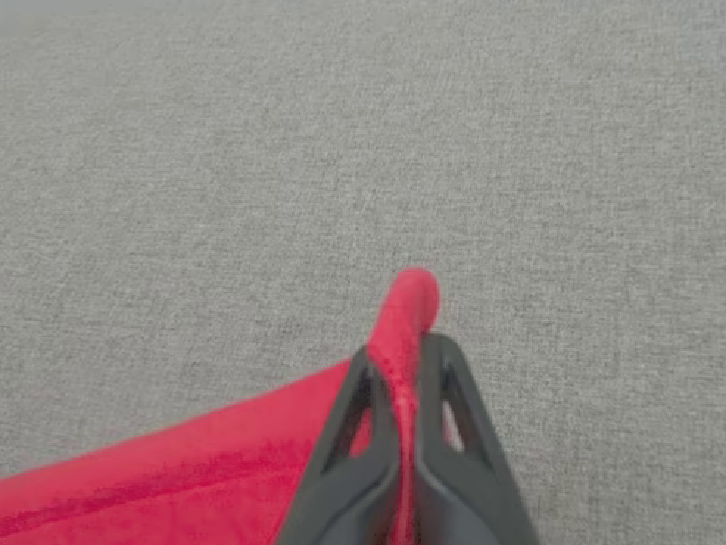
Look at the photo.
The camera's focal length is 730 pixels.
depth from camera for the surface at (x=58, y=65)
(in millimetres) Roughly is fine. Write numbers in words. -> Three hundred ninety-five millimetres.
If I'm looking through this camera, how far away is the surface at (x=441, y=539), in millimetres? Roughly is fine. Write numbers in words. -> Seventy-three millimetres.
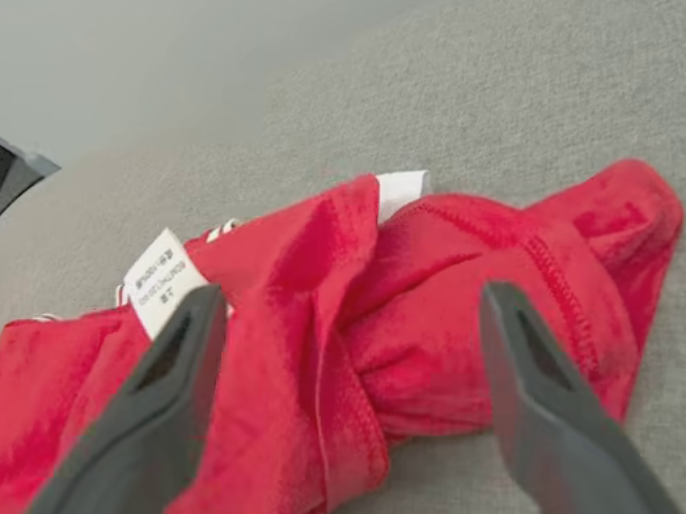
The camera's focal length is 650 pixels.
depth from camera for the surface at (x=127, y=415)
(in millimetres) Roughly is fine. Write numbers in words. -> Eighty-one millimetres.
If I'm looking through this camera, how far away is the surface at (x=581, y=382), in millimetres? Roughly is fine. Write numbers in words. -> Eighty-five millimetres.
